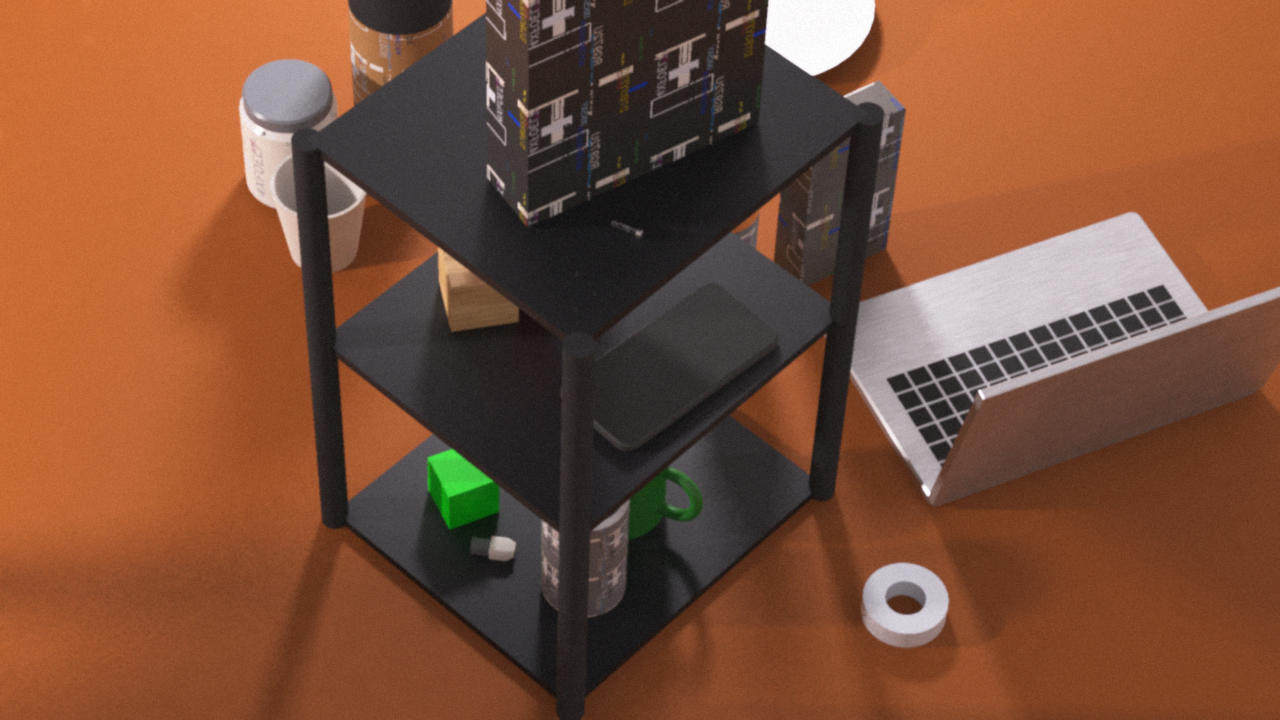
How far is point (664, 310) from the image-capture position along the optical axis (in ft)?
7.729

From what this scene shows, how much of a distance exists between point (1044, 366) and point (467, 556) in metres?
0.510

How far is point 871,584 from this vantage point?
2455 mm

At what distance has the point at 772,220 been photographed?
8.908 feet

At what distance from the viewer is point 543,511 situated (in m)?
2.236

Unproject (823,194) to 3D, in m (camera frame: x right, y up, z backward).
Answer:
(0.150, 0.136, -2.583)

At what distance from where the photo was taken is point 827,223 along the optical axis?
8.587ft

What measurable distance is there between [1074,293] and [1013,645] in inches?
14.07

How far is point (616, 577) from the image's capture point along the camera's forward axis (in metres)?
2.412

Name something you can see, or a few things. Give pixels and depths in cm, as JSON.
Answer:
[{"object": "phone", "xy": [676, 364], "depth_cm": 231.3}, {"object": "laptop", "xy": [1042, 325], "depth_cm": 263.4}]

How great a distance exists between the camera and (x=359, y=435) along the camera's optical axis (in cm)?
255.6

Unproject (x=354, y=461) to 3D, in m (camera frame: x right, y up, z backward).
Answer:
(-0.230, -0.082, -2.539)

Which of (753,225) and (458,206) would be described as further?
(753,225)

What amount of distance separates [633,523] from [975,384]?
1.062 ft

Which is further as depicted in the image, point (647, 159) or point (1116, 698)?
point (1116, 698)

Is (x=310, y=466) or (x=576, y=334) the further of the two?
(x=310, y=466)

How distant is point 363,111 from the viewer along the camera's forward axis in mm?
2179

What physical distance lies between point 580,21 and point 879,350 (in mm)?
694
